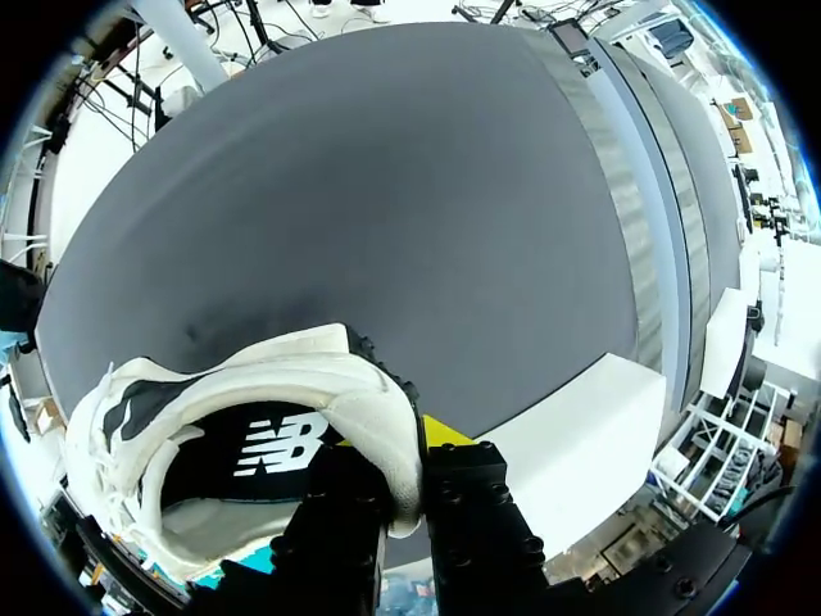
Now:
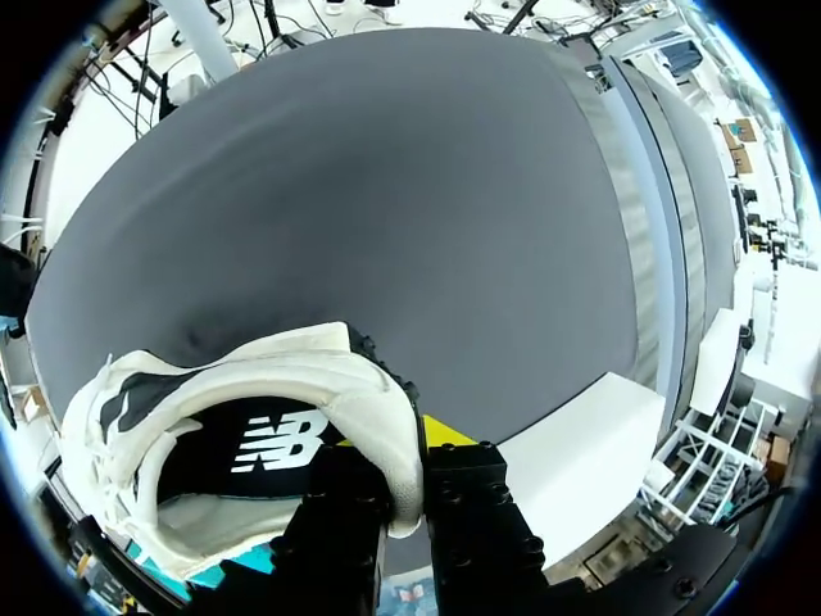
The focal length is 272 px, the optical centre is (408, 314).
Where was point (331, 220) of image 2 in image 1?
[318, 217]
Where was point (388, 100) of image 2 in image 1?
[365, 101]
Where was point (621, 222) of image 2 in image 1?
[612, 201]
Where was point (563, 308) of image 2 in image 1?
[554, 290]
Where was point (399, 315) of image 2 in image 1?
[387, 303]
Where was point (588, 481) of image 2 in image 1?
[587, 465]
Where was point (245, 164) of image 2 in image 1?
[237, 173]
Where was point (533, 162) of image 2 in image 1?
[513, 147]
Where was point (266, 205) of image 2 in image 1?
[257, 209]
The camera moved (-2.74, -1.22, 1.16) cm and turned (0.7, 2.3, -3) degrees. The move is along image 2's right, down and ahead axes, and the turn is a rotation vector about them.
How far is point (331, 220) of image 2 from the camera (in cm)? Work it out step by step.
Same point in image 1: (318, 217)
Lens distortion: too large to triangulate
Estimated depth ≈ 28.1 cm
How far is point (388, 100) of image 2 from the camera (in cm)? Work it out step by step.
Same point in image 1: (365, 101)
Lens distortion: too large to triangulate
Estimated depth ≈ 26.7 cm
